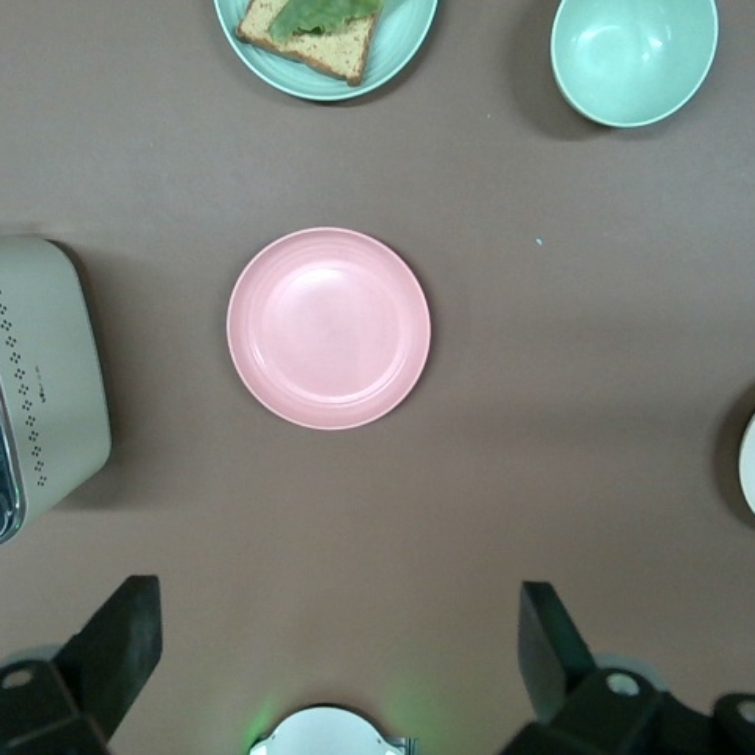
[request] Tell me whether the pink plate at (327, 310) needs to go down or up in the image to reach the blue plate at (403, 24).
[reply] up
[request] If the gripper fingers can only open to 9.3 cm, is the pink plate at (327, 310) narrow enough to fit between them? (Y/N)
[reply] N
